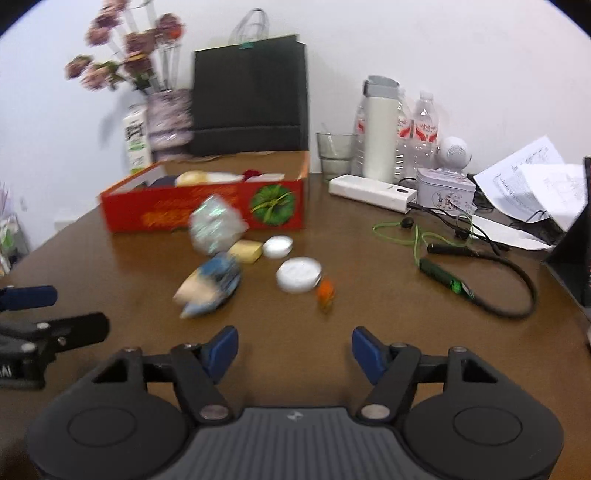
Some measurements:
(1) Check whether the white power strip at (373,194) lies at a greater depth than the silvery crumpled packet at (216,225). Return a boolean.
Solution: True
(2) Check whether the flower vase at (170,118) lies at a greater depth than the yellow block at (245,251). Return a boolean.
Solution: True
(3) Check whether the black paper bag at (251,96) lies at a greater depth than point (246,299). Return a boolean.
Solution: True
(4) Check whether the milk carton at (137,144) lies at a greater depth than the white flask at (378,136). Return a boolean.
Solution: True
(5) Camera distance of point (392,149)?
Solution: 0.465m
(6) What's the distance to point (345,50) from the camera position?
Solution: 0.474m
